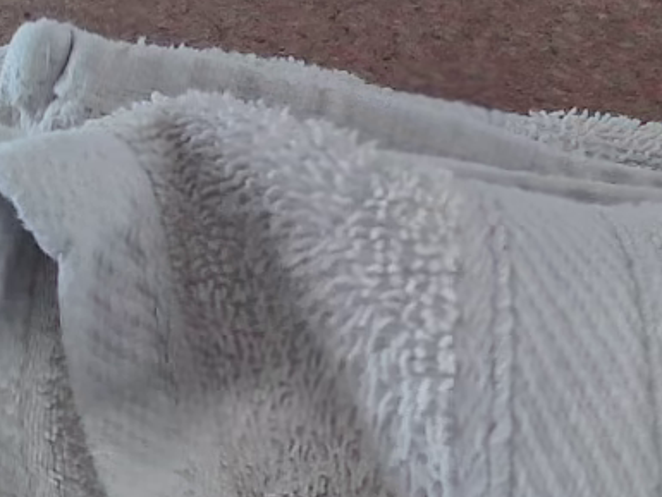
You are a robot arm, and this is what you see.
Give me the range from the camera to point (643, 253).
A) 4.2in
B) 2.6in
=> A
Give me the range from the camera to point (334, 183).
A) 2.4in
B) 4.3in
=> B
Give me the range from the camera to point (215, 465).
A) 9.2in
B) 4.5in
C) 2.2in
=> B
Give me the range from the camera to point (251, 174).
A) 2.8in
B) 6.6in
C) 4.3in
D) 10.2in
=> C
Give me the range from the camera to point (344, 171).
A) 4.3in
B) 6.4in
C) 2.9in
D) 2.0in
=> A
